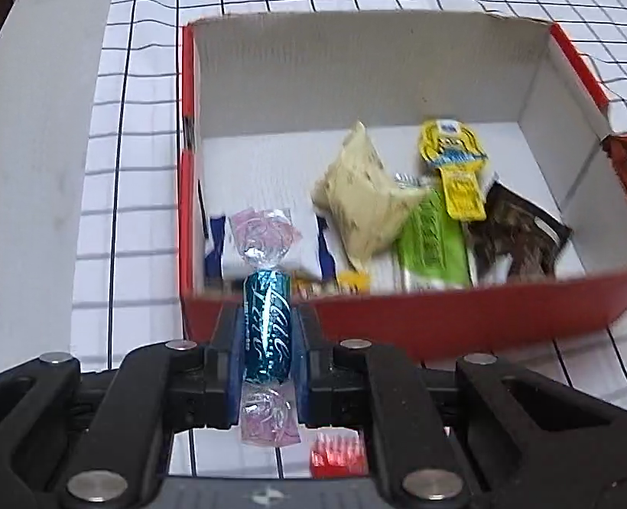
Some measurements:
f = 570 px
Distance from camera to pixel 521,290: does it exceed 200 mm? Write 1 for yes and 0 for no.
1

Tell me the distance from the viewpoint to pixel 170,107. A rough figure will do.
45 cm

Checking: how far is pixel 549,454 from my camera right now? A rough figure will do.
7 cm

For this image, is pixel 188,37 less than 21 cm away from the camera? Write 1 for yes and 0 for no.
0

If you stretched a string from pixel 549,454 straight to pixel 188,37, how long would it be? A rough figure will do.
34 cm

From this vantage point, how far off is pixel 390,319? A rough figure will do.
27 cm

